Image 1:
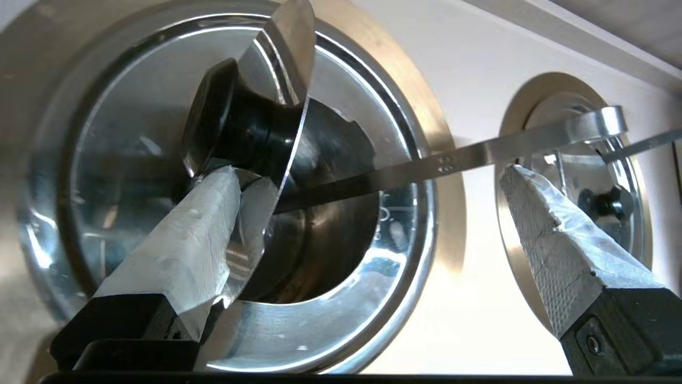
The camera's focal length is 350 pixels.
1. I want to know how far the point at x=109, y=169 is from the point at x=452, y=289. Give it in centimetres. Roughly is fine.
About 24 cm apart.
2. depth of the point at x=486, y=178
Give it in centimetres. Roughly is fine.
Approximately 31 cm.
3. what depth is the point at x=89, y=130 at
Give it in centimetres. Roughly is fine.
It's about 17 cm away.
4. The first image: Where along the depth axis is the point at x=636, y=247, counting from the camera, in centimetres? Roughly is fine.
Around 46 cm.
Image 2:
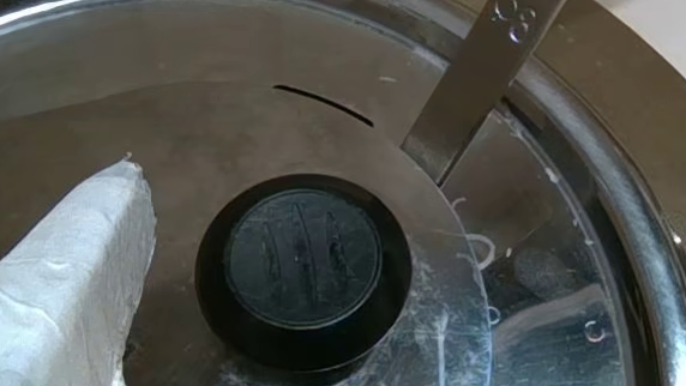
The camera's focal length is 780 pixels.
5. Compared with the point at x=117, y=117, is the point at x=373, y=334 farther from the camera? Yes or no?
No
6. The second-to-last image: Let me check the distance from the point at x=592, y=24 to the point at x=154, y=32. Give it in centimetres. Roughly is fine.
I'd say 50 cm.
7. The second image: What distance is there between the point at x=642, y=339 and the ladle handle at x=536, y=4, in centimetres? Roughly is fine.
Best guess: 8 cm.
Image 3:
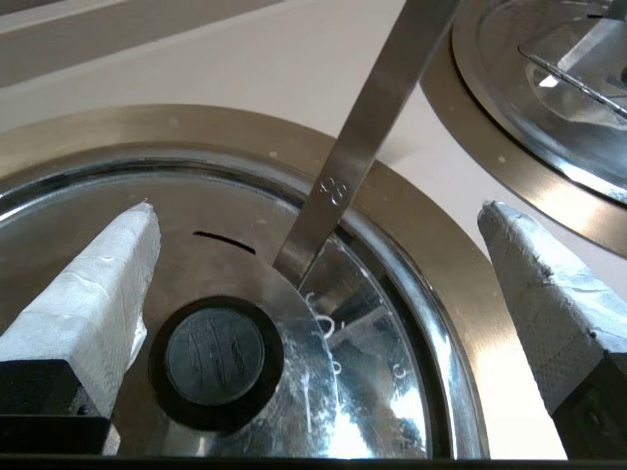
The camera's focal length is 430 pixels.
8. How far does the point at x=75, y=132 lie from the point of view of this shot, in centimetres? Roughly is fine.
Estimated at 20 cm.
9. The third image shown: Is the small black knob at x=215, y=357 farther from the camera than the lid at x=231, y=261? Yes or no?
No
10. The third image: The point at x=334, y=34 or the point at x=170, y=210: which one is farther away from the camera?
Farther: the point at x=334, y=34
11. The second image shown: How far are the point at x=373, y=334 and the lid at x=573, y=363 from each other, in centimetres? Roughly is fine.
Around 5 cm.
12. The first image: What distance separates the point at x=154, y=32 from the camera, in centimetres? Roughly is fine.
The point at x=154, y=32 sits about 19 cm away.
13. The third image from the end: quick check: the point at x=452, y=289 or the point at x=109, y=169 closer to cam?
It looks like the point at x=109, y=169 is nearer.
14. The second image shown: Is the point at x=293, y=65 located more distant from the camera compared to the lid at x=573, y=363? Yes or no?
Yes
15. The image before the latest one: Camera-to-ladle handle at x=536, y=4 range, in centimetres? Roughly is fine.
Estimated at 17 cm.
